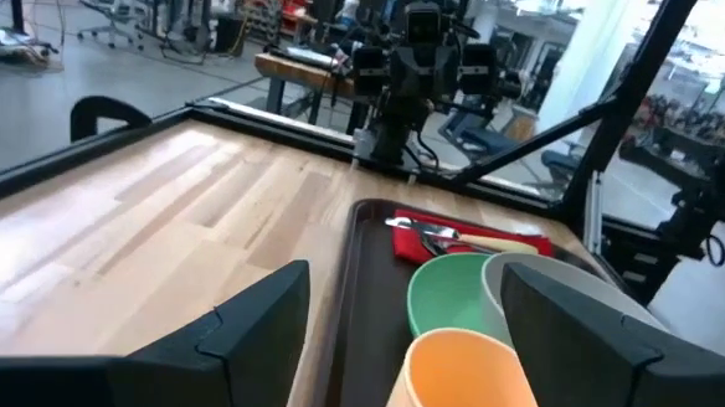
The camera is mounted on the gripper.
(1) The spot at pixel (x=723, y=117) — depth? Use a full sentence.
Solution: The camera is separated from the spot at pixel (x=723, y=117) by 3.948 m.
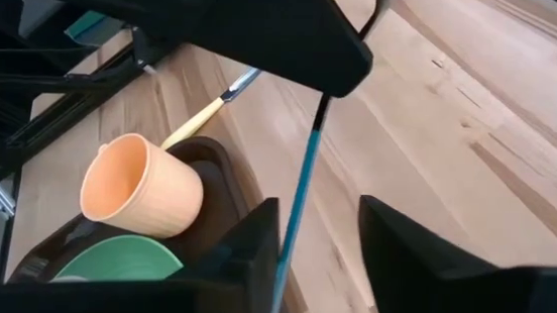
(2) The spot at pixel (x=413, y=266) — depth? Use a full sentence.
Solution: The camera is separated from the spot at pixel (x=413, y=266) by 0.066 m.
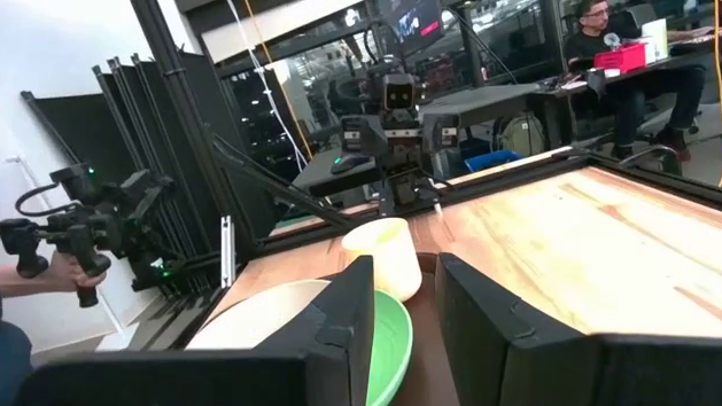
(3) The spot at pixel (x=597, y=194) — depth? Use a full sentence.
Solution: The camera is separated from the spot at pixel (x=597, y=194) by 0.593 m.
